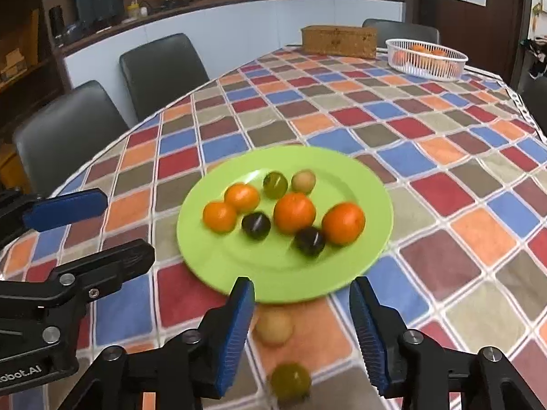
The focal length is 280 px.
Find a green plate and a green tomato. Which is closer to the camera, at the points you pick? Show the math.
Green plate: pixel (283, 275), depth ≈ 22.5 cm
Green tomato: pixel (273, 184), depth ≈ 29.4 cm
Depths: 22.5 < 29.4
Closer: green plate
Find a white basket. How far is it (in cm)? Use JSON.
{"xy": [444, 63], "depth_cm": 63.1}
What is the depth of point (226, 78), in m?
0.693
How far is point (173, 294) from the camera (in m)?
0.227
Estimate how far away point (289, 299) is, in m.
0.201
